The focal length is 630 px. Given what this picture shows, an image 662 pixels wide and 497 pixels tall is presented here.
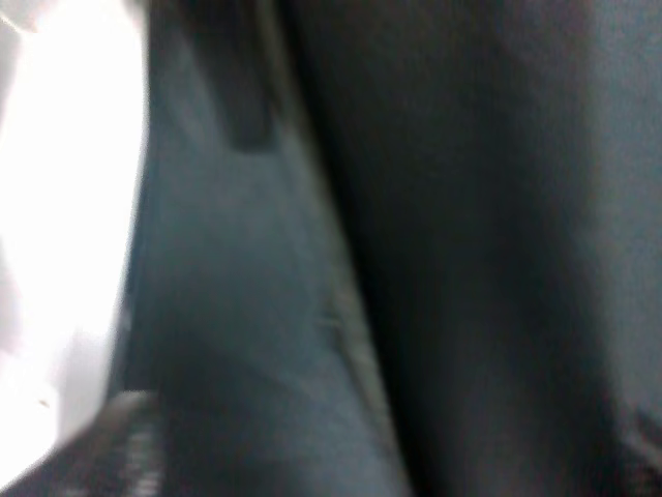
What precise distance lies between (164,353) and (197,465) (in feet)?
0.203

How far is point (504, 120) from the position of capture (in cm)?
34.5

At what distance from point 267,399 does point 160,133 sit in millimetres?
153

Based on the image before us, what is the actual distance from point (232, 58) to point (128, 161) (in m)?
0.077

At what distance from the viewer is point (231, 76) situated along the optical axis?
13.27 inches

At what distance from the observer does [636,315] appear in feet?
1.147

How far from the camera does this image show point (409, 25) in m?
0.341

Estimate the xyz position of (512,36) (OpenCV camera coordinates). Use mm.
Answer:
(97, -115, 345)

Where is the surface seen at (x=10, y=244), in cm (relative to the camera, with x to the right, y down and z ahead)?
(-16.9, -0.2, 33.4)

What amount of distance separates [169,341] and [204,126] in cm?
11.6

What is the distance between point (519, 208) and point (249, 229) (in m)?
0.148

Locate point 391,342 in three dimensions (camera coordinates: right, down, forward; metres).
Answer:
(0.032, 0.050, 0.342)

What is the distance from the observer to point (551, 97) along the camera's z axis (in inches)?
13.65

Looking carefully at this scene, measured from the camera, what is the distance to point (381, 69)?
1.120 feet

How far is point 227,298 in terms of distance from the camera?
33.9 cm

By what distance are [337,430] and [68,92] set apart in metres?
0.228

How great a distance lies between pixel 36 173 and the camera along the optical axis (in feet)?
1.095

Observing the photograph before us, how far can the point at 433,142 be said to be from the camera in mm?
344
